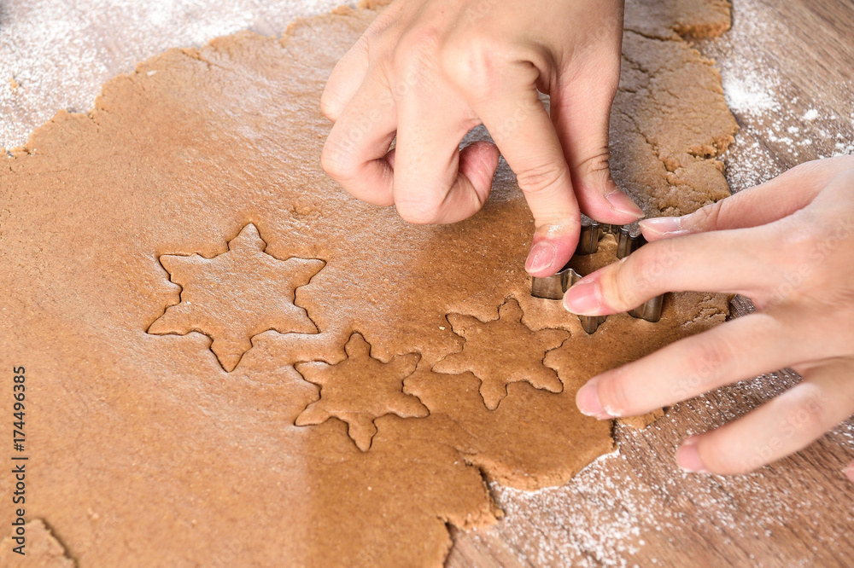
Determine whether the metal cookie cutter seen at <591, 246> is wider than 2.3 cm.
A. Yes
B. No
A
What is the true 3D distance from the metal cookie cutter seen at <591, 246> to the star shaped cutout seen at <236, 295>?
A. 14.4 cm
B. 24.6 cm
A
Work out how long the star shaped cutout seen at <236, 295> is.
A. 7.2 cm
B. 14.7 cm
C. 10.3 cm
A
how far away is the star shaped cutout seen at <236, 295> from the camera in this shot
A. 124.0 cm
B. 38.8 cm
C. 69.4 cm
B
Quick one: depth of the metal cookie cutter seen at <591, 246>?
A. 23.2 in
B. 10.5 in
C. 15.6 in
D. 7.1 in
C
